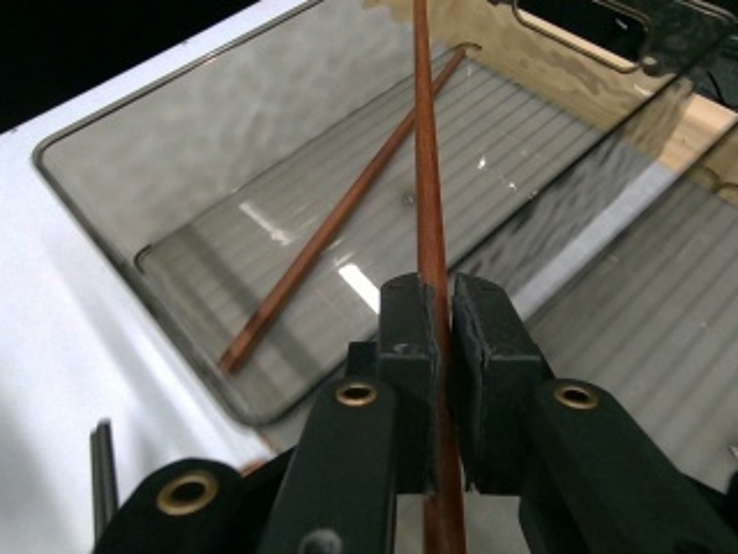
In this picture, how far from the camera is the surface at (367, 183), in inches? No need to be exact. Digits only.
11
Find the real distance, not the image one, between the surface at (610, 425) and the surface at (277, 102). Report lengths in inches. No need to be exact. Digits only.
10
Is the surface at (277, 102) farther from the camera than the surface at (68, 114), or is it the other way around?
surface at (68, 114)
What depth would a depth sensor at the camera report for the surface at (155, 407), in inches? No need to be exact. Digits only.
9
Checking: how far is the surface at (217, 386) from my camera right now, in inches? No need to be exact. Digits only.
5
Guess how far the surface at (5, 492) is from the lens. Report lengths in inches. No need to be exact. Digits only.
8
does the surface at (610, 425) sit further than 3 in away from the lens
nope
